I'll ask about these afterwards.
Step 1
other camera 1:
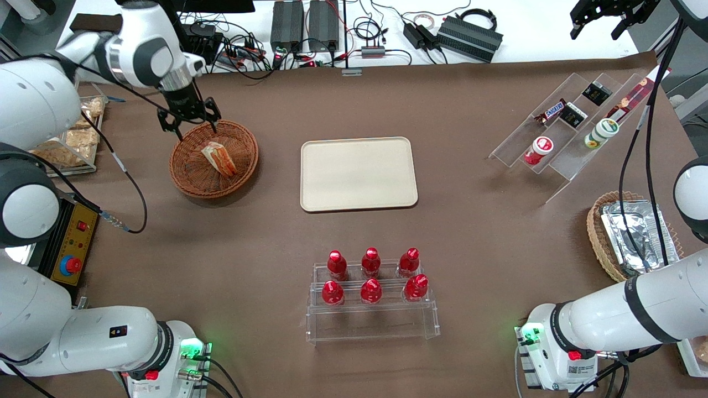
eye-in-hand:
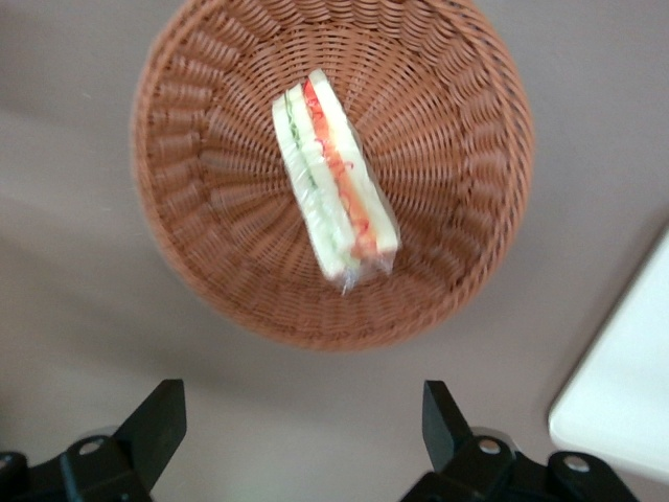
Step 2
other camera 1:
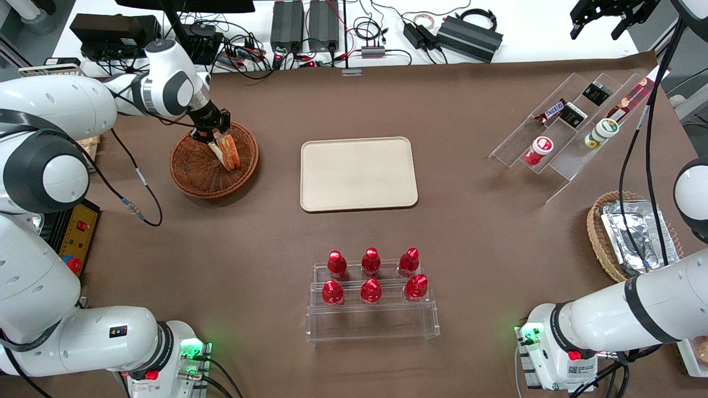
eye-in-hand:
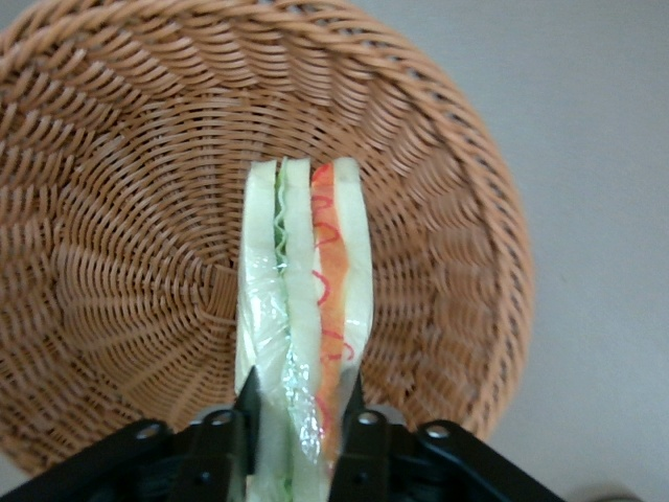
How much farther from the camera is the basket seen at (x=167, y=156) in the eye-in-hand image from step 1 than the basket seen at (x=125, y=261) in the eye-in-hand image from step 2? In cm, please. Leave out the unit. 9
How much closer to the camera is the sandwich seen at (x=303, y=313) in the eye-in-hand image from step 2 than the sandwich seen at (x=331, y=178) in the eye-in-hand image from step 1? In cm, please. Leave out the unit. 12
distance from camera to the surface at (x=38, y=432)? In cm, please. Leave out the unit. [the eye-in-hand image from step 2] 22
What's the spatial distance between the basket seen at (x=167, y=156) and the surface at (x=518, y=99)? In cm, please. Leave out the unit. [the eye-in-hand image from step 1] 26
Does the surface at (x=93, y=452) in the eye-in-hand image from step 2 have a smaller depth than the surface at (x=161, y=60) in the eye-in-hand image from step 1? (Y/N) Y
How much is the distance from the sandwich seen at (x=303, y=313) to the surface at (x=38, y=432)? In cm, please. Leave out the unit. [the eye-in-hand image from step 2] 19
